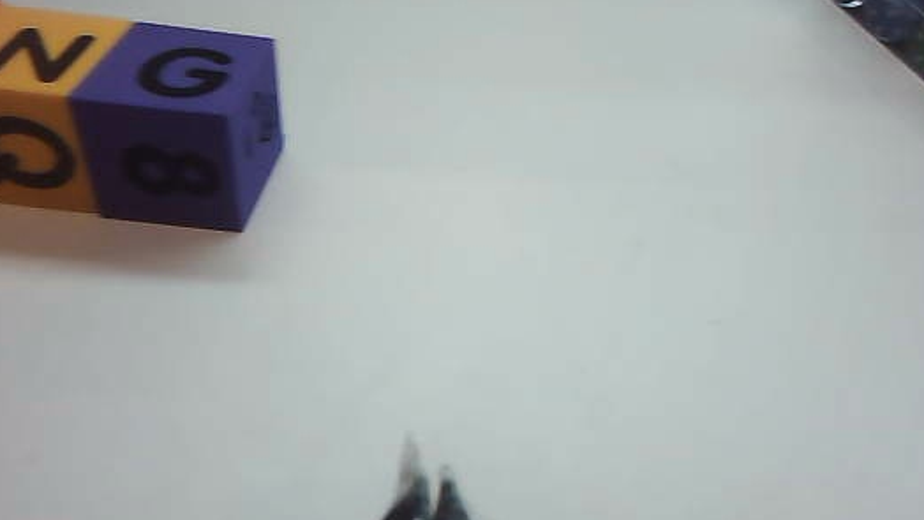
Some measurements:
[INFO] gripper tip distance to the purple block at (175, 111): 0.199 metres
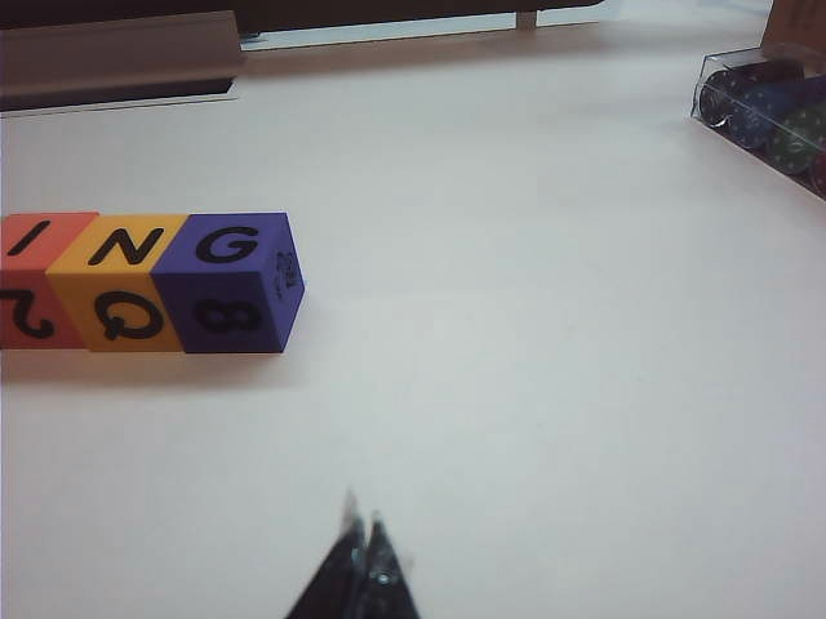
[INFO] gripper tip distance to the block at (227, 276): 0.195 metres
